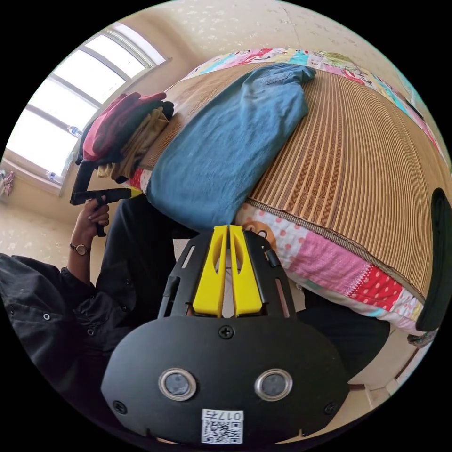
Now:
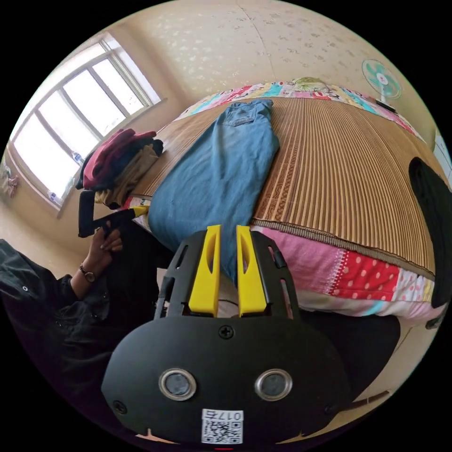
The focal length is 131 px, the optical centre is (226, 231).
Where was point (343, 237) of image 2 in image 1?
[371, 252]
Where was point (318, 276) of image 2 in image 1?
[344, 281]
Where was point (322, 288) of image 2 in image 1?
[344, 290]
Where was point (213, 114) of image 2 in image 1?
[232, 75]
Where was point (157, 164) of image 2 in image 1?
[169, 128]
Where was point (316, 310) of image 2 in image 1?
[330, 302]
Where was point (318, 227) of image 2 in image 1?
[356, 239]
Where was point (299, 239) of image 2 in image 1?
[338, 248]
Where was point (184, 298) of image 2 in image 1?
on the gripper
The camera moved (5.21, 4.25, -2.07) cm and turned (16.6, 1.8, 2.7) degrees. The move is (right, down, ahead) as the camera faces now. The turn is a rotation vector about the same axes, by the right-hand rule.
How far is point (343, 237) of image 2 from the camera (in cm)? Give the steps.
In image 1: (371, 252)
Lens distortion: too large to triangulate
Depth by eye ≈ 12.3 cm
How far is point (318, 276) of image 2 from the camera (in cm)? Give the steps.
In image 1: (344, 281)
Lens distortion: too large to triangulate
Depth by eye ≈ 13.3 cm
